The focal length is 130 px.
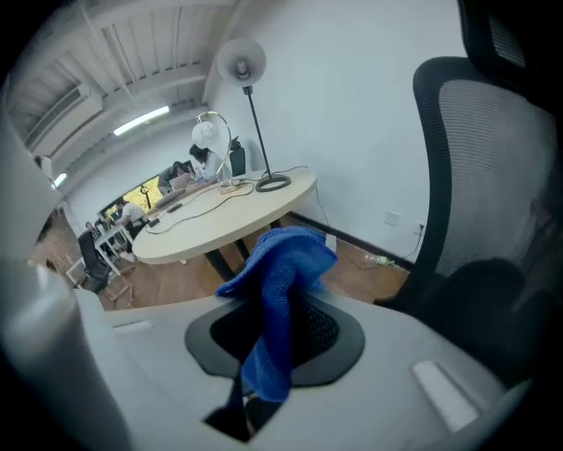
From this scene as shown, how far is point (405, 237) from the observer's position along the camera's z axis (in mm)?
596

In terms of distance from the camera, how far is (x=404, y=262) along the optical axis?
1.994 ft

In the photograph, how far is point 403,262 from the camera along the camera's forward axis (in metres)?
0.61

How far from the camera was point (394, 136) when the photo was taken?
440mm
